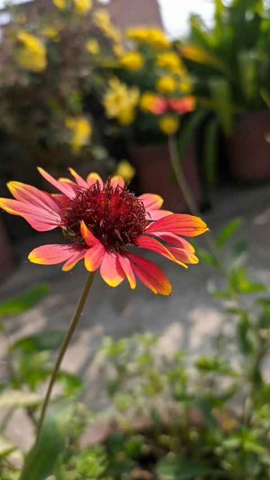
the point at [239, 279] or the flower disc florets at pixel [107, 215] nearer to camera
It looks like the flower disc florets at pixel [107, 215] is nearer.
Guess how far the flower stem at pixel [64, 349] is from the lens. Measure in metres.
0.166 metres.
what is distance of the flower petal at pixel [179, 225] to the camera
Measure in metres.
The depth is 0.165 metres.
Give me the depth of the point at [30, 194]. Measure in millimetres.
Somewhere near 169 millimetres.
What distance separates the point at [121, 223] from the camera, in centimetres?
17.3 centimetres.
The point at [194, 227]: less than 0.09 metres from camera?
nope
